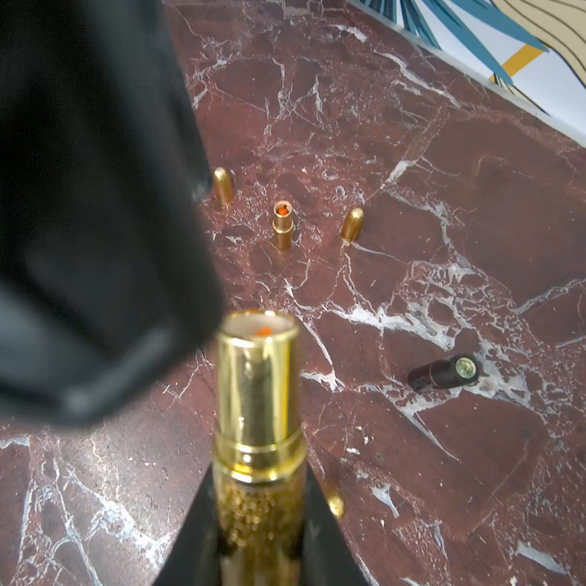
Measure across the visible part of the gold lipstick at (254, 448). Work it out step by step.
Physical span ≈ 1.8 cm
Endpoints: (213, 448), (305, 448)
Span in the image = 305 - 213 = 92 px
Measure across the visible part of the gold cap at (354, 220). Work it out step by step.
Physical span ≈ 3.6 cm
Endpoints: (346, 241), (360, 207)
Span in the image = √((360 - 346)² + (241 - 207)²) = 37 px
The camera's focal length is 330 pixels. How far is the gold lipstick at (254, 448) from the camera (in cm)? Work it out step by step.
Depth = focal length × physical span / span in the image = 330 × 1.8 / 92 = 6.5 cm
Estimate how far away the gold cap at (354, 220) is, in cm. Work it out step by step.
Depth = focal length × physical span / span in the image = 330 × 3.6 / 37 = 32.1 cm
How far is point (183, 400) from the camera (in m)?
0.302
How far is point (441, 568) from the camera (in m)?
0.247
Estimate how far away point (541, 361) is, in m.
0.290
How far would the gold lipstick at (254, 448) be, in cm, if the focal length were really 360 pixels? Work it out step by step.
Depth = focal length × physical span / span in the image = 360 × 1.8 / 92 = 7.0 cm
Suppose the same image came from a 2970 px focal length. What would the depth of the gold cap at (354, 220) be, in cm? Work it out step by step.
Depth = focal length × physical span / span in the image = 2970 × 3.6 / 37 = 289.0 cm
